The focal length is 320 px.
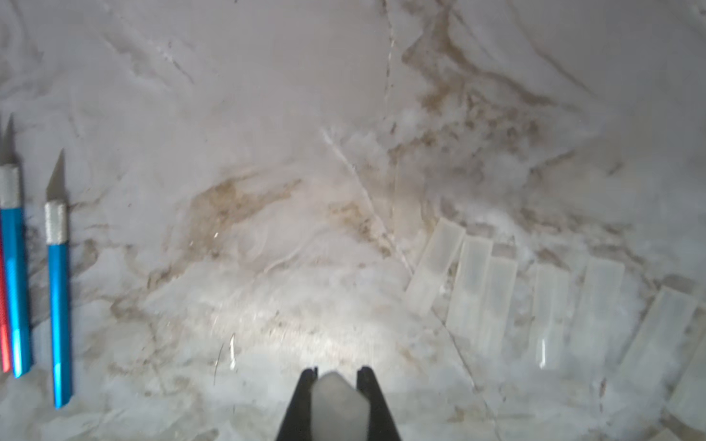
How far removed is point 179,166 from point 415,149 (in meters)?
0.111

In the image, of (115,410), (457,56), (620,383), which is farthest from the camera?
(115,410)

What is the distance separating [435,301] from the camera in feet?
0.493

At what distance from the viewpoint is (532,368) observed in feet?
0.515

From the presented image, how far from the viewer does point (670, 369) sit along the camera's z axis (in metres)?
0.151

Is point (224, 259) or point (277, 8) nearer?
point (277, 8)

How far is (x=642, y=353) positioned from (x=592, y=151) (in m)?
0.087

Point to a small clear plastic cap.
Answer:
(340, 415)

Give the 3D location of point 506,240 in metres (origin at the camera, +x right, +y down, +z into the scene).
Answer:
(0.066, 0.008, 0.144)

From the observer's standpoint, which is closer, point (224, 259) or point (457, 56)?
point (457, 56)

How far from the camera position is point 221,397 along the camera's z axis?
17.8cm

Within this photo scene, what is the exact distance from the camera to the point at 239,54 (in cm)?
13.5

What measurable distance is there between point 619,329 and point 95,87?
0.259 meters

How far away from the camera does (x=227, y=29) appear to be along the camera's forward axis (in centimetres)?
13.3

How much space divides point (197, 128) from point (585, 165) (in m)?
0.168

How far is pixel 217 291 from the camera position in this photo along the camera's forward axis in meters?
0.163

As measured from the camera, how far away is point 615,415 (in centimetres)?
15.9

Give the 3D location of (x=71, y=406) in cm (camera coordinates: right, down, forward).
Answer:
(-17.0, 10.4, 19.1)
